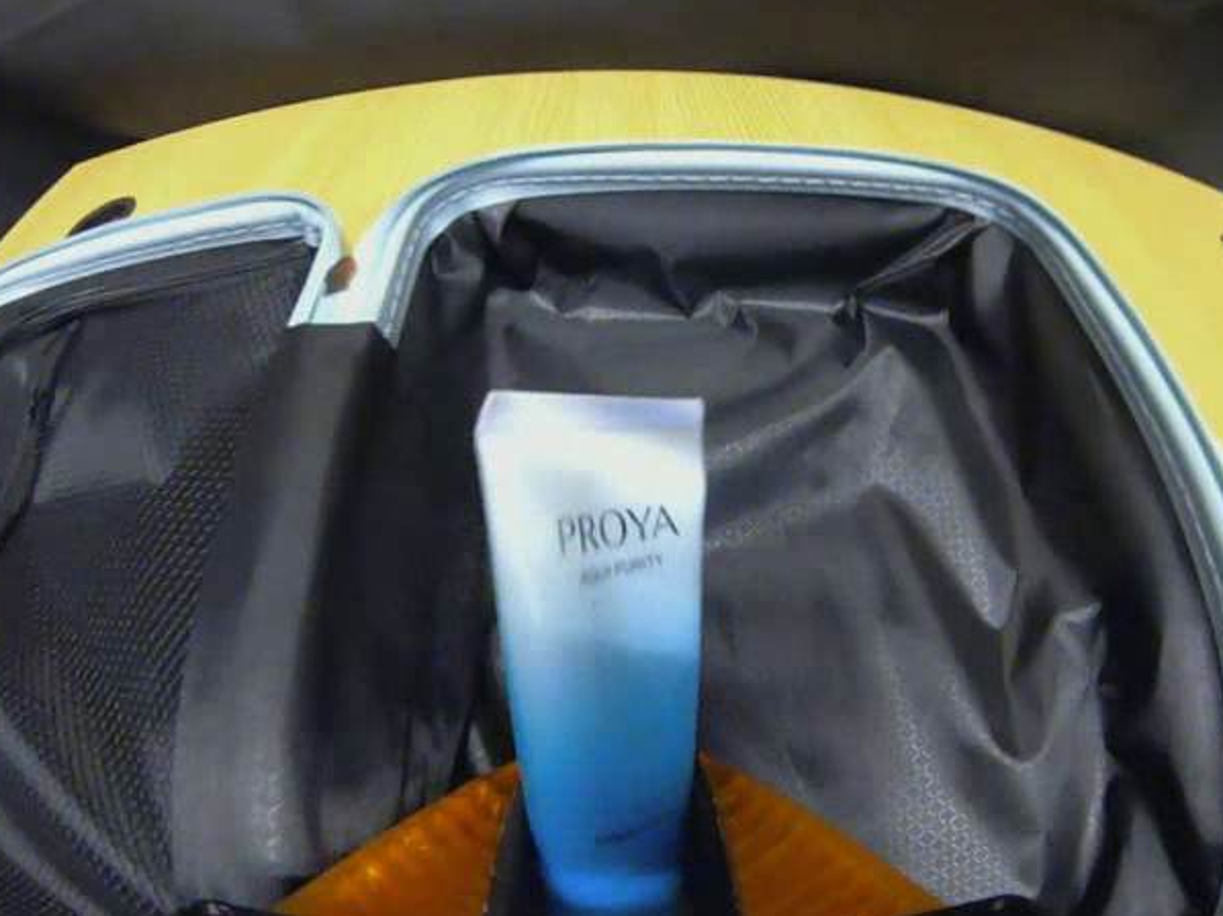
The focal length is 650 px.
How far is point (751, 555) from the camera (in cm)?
18.9
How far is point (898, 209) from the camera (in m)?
0.194
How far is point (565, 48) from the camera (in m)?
0.337
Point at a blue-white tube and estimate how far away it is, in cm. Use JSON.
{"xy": [577, 565], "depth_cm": 8.4}
